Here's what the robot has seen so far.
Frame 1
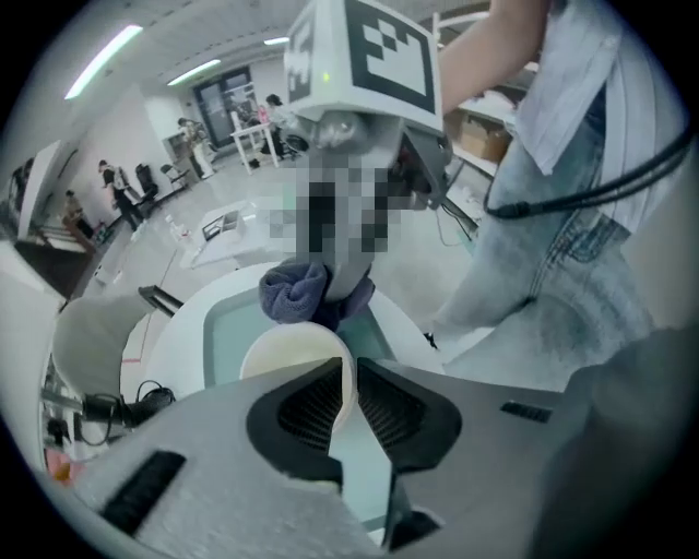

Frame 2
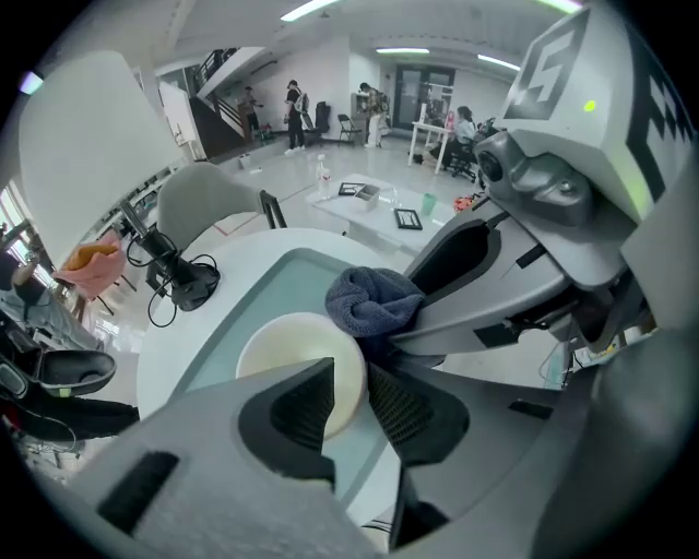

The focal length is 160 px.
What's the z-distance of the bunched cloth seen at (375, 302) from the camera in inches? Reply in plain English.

About 3.3 inches from the camera.

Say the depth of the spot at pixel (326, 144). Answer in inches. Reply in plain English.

135.1 inches, roughly.

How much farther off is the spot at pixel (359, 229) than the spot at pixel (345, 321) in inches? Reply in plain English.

Approximately 29.3 inches.

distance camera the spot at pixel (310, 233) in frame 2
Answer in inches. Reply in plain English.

Roughly 12.3 inches.

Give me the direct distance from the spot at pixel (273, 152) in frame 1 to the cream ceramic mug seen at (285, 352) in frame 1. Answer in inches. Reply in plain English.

123.3 inches or so.

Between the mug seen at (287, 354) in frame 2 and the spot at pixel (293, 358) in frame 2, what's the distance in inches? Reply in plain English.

I'd say 0.2 inches.

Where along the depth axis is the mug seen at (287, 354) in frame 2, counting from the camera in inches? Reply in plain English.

4.5 inches, roughly.

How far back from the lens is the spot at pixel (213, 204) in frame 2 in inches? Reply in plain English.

I'd estimate 21.2 inches.

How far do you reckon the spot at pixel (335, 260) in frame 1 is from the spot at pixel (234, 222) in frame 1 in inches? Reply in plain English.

Looks like 30.7 inches.

